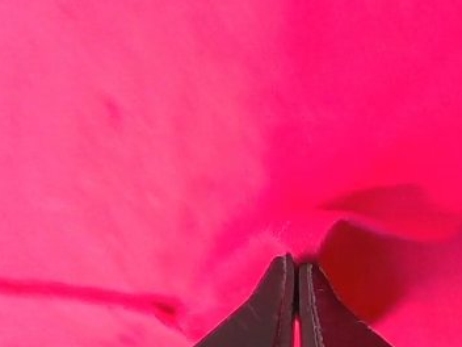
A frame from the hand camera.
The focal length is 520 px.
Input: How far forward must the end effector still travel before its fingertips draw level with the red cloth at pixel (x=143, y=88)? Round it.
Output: The red cloth at pixel (x=143, y=88) is 3 in ahead.
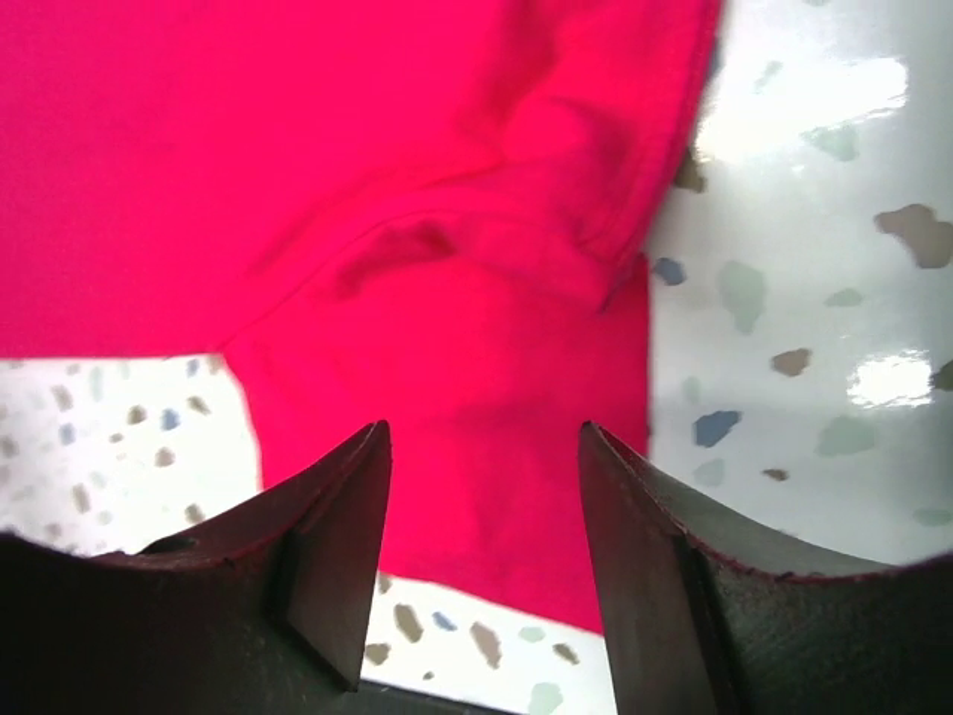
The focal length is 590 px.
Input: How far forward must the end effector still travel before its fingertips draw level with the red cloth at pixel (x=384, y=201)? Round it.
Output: The red cloth at pixel (x=384, y=201) is 4 in ahead.
